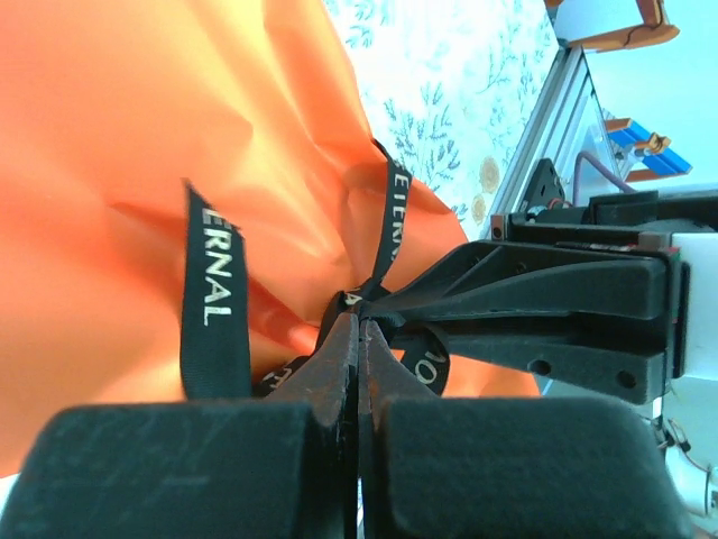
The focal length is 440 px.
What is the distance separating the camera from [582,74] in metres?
0.609

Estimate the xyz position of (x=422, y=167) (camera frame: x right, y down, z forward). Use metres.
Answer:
(0.055, -0.083, 0.356)

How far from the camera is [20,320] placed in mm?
144

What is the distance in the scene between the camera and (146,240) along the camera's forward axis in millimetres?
173

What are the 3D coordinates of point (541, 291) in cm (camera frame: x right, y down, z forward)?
(7.6, 0.9, 17.8)

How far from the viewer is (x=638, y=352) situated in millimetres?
169

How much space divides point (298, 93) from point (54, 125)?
106mm

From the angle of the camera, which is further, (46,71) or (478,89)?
(478,89)

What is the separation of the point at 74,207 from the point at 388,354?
0.130 m

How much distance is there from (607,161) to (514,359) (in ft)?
2.064

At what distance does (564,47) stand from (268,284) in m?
0.608

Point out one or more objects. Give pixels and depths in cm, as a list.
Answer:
- orange paper (125, 147): 16.9 cm
- narrow black fabric ribbon (214, 292): 17.2 cm

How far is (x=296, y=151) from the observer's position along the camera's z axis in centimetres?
22.0

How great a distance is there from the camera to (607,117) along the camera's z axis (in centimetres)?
66.8

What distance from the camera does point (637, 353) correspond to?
169 millimetres

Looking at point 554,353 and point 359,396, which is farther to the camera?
point 554,353

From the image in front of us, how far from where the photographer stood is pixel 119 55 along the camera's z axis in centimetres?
16.4

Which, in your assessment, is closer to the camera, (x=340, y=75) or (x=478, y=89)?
(x=340, y=75)
